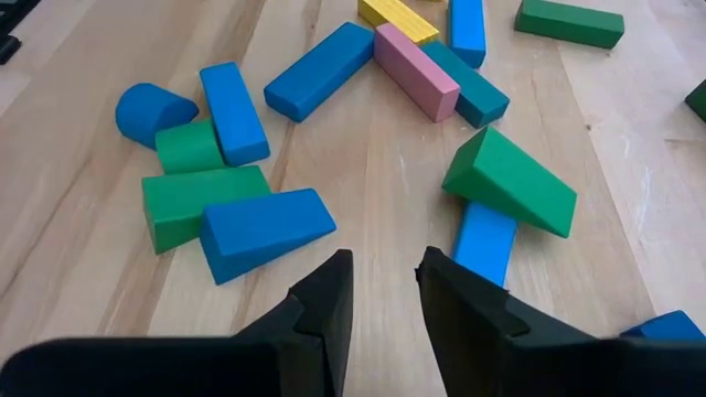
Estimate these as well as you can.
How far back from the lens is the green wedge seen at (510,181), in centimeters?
16.8 cm
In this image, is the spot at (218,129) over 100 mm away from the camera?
Yes
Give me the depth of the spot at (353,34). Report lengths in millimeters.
251 mm
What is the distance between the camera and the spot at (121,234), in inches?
7.2 in
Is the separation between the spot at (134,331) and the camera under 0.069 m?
No
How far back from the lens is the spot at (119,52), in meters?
0.261 m
